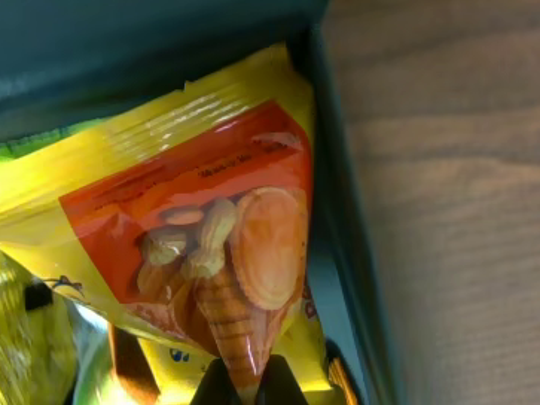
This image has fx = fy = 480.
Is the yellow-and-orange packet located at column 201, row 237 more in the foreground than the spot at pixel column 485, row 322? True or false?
true

